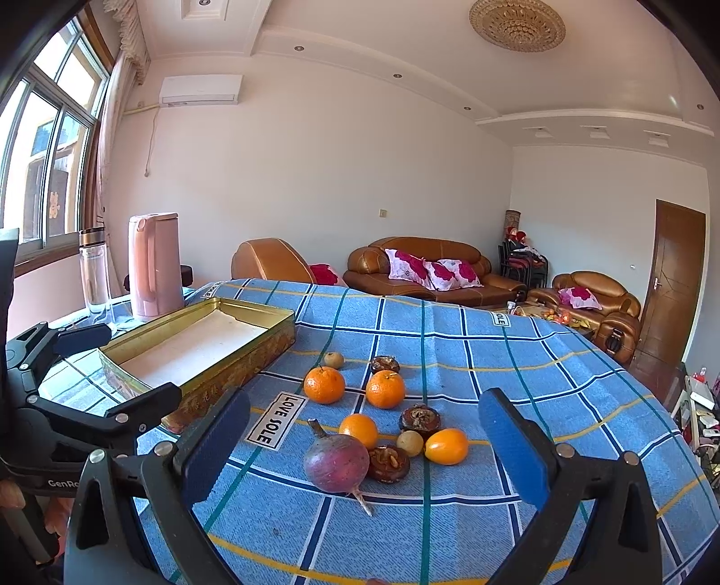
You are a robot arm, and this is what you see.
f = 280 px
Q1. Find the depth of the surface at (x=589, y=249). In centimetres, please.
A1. About 288.1 cm.

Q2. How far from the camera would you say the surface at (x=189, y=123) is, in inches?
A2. About 68.4 in.

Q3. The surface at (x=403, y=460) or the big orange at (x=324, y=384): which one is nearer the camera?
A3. The surface at (x=403, y=460).

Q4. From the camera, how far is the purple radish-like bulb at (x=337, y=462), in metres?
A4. About 0.177 m.

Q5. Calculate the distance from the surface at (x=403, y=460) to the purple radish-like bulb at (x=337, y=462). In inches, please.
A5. About 2.5 in.

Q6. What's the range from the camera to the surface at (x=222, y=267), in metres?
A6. About 2.358 m.

